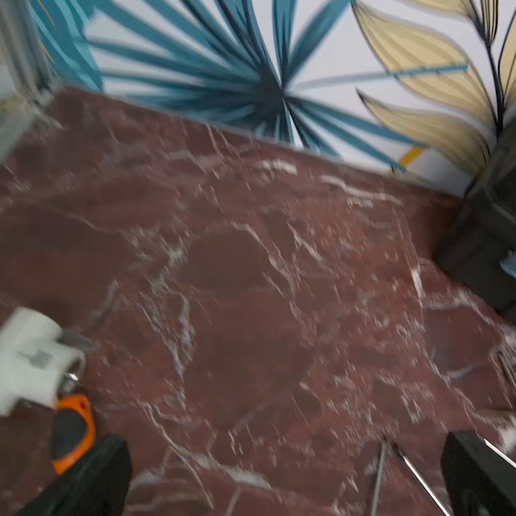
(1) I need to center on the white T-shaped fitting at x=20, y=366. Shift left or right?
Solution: Left.
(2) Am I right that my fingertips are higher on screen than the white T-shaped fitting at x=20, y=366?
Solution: No.
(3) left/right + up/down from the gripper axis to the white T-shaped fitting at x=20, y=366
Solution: Left by 17.8 centimetres, down by 7.8 centimetres.
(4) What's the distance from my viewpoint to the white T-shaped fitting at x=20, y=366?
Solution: 22.7 centimetres.
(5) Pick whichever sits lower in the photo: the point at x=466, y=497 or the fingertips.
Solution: The point at x=466, y=497.
